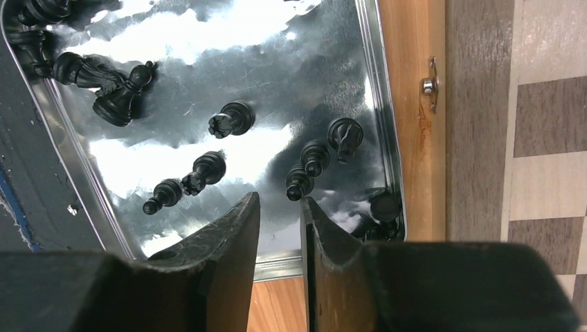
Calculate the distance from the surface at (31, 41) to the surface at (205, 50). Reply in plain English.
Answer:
The segment joining the surface at (31, 41) and the surface at (205, 50) has a length of 3.8 inches.
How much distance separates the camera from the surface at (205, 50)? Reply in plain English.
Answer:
The surface at (205, 50) sits 6.0 inches from the camera.
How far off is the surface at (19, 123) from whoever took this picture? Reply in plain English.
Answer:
The surface at (19, 123) is at a depth of 7.3 inches.
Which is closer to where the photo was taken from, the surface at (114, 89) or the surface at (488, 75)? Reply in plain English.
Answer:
When the surface at (114, 89) and the surface at (488, 75) are compared by distance to the camera, the closer is the surface at (488, 75).
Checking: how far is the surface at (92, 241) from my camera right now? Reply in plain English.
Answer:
In this image, the depth of the surface at (92, 241) is roughly 8.2 inches.
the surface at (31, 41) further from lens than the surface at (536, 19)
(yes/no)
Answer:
Yes
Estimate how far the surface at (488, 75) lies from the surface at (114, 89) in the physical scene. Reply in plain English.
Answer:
The surface at (114, 89) and the surface at (488, 75) are 7.0 inches apart.
